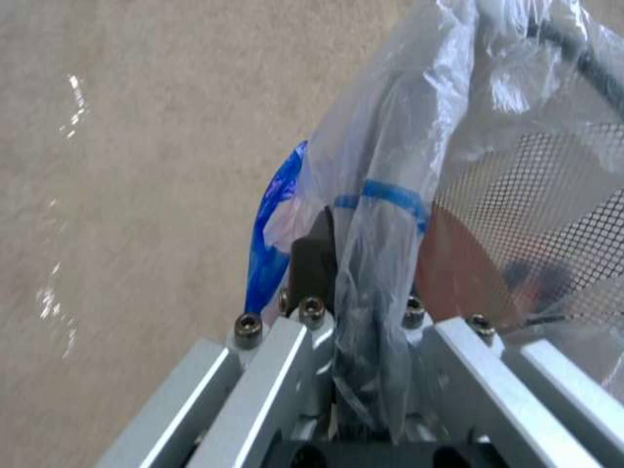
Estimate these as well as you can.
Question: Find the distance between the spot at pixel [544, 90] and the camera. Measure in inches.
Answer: It's 5.0 inches away.

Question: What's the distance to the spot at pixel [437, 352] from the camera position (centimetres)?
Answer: It's roughly 8.4 centimetres from the lens.

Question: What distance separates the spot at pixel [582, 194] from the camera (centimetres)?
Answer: Roughly 16.5 centimetres.

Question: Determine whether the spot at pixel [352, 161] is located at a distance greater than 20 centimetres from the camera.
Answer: No

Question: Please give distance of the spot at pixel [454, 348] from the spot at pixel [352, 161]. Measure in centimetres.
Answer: Straight line: 5.6 centimetres.

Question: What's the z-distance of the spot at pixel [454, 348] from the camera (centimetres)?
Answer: 7.8 centimetres from the camera.

